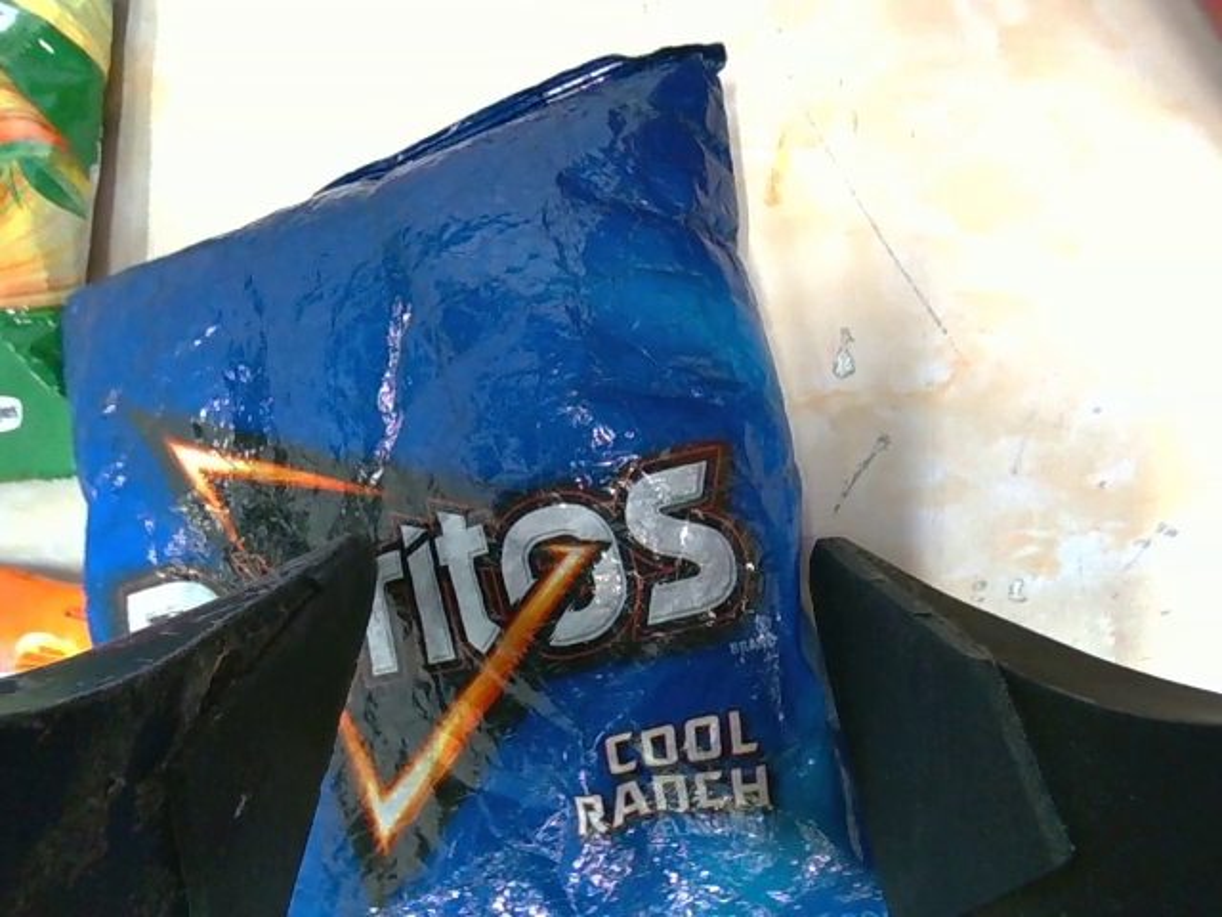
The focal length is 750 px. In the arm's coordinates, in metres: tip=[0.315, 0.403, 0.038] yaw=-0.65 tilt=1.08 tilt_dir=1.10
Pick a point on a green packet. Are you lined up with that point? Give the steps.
Green packet: at (52, 39)
Spot straight below the gripper: (592, 566)
Offset right in the image ≈ -0.153 m
Offset up in the image ≈ 0.145 m
Image right, in the arm's axes = (cos(yaw), sin(yaw)) = (cos(-0.65), sin(-0.65)) = (0.796, -0.605)
Image up, in the arm's axes = (-sin(yaw), cos(yaw)) = (0.605, 0.796)
Move = offset right * image right + offset up * image up = -0.153 * (0.796, -0.605) + 0.145 * (0.605, 0.796) = (-0.034, 0.208) m
New position = tip + move = (0.315, 0.403) + (-0.034, 0.208) = (0.281, 0.611) m
Distance to move = sqrt((-0.034)^2 + 0.208^2) = 0.211 m
Lined up (within 0.02 m)? 0.211 >= 0.02, so no
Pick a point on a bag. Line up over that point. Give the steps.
Bag: at (485, 358)
Spot straight below the gripper: (592, 566)
Offset right in the image ≈ -0.013 m
Offset up in the image ≈ 0.038 m
Image right, in the arm's axes = (cos(yaw), sin(yaw)) = (cos(-0.65), sin(-0.65)) = (0.796, -0.605)
Image up, in the arm's axes = (-sin(yaw), cos(yaw)) = (0.605, 0.796)
Move = offset right * image right + offset up * image up = -0.013 * (0.796, -0.605) + 0.038 * (0.605, 0.796) = (0.013, 0.038) m
New position = tip + move = (0.315, 0.403) + (0.013, 0.038) = (0.328, 0.441) m
Distance to move = sqrt(0.013^2 + 0.038^2) = 0.040 m
Lined up before the move (within 0.02 m)? 0.040 >= 0.02, so no
